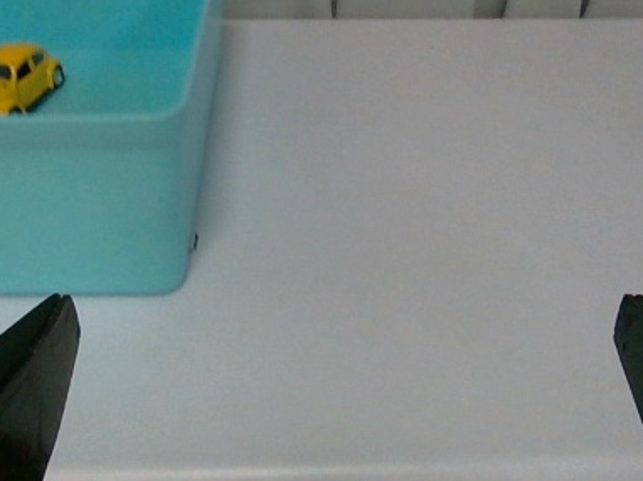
end effector tip to the teal bin seen at (74, 206) distance	22.2 cm
required lateral move for the yellow beetle toy seen at (5, 79)	left
the yellow beetle toy seen at (5, 79) along-axis distance ahead of gripper	36.8 cm
